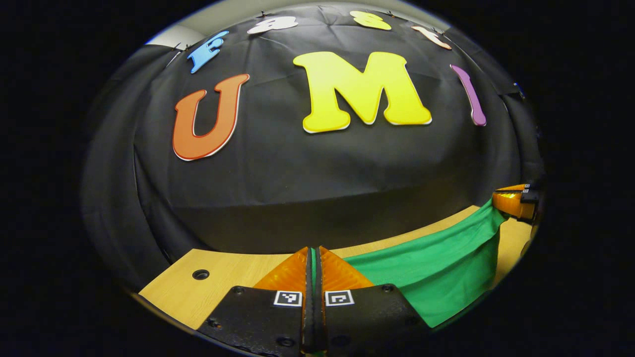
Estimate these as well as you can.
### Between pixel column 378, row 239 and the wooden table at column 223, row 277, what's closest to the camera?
wooden table at column 223, row 277

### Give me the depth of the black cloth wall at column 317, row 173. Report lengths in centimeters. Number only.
34.6

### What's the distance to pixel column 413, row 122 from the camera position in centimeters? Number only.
32.7

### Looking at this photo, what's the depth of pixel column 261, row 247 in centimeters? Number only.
36.9

